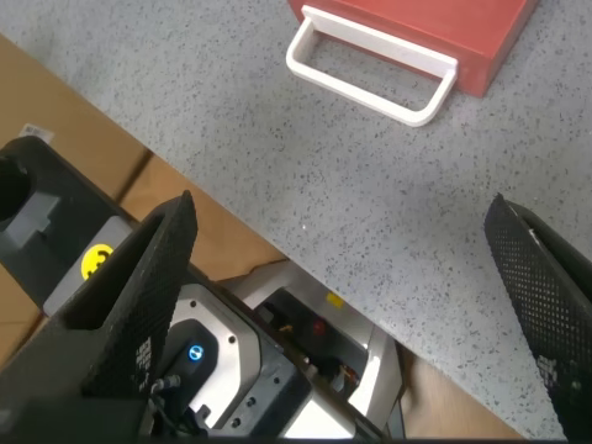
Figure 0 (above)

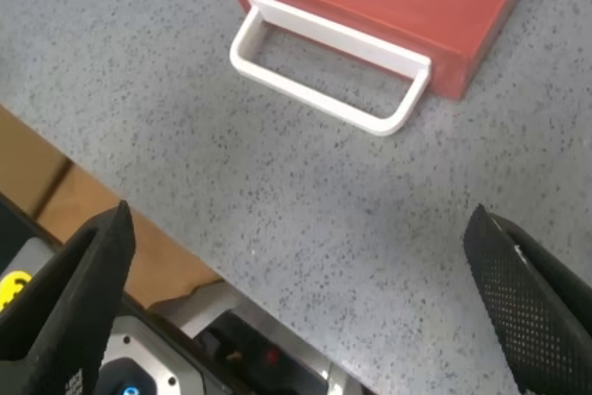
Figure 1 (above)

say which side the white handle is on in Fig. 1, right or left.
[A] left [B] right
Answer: B
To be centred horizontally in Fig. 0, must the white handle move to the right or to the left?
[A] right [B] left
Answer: B
